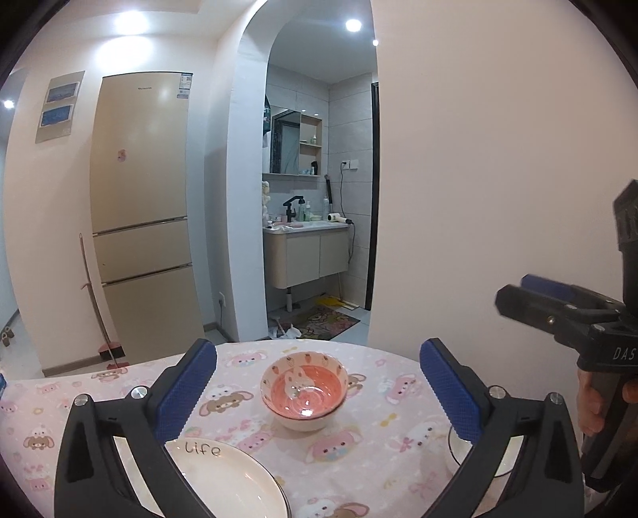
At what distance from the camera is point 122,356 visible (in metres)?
1.13

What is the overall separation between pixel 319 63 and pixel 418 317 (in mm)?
2248

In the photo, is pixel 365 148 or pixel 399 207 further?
pixel 365 148

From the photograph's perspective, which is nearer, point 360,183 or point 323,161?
point 360,183

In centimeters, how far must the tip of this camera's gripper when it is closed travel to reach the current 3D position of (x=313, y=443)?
25.9

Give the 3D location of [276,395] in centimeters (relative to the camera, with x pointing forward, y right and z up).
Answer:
(33.2, -6.4, -19.2)

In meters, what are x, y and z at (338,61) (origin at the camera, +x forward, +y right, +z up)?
(1.594, 0.178, 1.844)

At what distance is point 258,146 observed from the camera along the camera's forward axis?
1.34m

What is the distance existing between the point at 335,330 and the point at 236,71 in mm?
2042

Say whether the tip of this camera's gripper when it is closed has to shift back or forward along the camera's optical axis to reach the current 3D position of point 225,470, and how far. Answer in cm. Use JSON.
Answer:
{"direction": "forward", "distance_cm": 7.9}

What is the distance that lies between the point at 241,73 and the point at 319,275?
160.6cm

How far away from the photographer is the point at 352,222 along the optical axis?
6.654 feet

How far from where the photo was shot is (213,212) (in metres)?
1.50

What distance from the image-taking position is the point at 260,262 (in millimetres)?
1557

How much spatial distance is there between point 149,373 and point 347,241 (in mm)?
1879

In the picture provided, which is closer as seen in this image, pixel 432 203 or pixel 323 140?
pixel 432 203

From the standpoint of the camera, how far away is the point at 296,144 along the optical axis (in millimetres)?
1965

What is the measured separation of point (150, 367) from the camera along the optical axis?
399mm

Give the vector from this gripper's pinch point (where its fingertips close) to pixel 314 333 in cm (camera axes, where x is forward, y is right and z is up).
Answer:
(177.9, -3.7, -48.0)

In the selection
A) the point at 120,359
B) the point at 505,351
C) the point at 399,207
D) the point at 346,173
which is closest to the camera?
the point at 505,351

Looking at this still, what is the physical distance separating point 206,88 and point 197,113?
0.23 meters

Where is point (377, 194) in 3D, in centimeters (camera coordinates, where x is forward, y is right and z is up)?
(202.1, 51.4, 64.8)

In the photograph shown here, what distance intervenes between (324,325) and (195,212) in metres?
1.37

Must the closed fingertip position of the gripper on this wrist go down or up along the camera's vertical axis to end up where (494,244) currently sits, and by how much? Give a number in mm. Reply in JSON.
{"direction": "up", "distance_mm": 85}

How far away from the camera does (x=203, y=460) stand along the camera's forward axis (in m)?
0.21

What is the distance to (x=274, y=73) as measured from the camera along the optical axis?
165.4cm

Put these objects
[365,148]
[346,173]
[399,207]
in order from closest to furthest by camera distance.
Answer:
[399,207] < [365,148] < [346,173]
